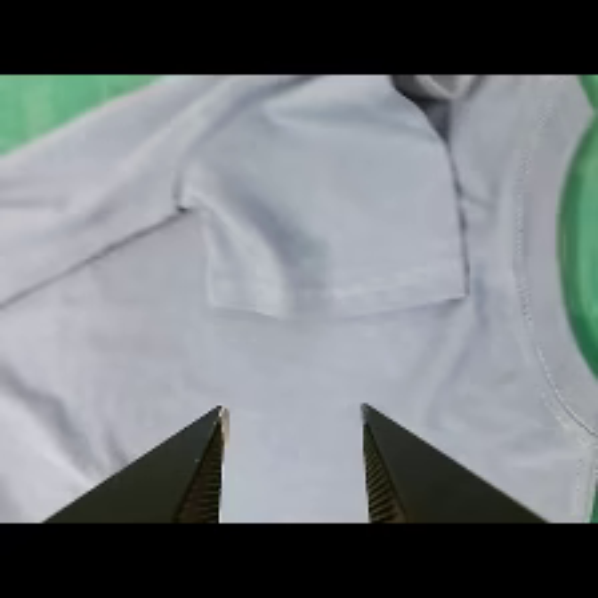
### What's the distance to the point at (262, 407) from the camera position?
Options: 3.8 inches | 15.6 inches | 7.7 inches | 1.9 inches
15.6 inches

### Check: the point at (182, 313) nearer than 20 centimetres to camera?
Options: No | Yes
No

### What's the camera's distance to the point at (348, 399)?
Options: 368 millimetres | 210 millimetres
368 millimetres

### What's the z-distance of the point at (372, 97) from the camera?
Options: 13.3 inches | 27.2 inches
13.3 inches

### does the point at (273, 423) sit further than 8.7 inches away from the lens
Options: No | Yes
Yes

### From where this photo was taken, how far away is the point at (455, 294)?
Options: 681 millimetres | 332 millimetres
332 millimetres

